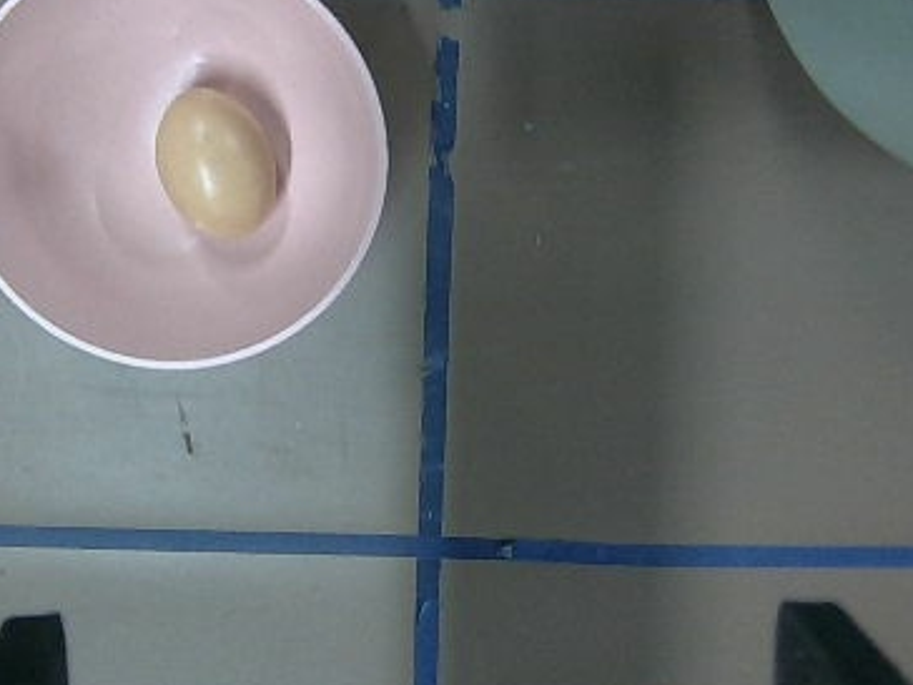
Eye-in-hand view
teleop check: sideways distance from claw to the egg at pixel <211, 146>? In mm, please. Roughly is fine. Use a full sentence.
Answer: Taken left-right from the claw, the egg at pixel <211, 146> is located 55 millimeters to the left.
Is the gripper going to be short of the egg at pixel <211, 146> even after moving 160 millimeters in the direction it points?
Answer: yep
